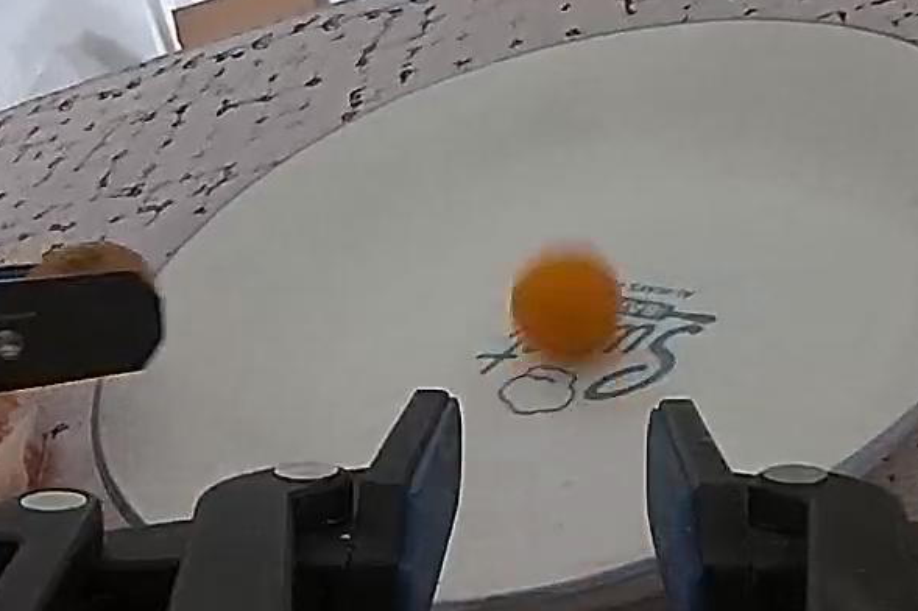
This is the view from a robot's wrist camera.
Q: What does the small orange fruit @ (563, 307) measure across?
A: 0.023 m
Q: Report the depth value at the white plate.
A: 0.278 m
